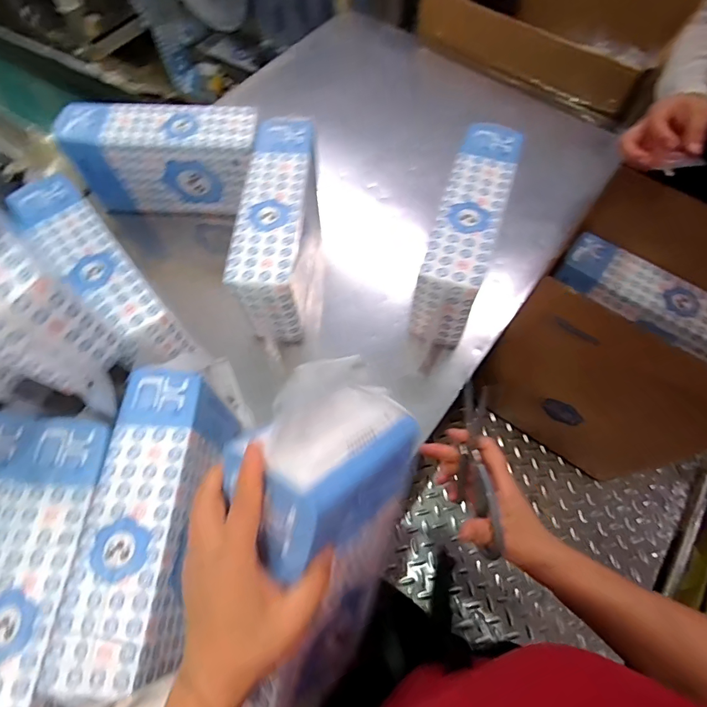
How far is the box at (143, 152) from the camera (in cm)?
75.7
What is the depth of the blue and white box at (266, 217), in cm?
69.4
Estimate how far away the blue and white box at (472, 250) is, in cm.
67.9
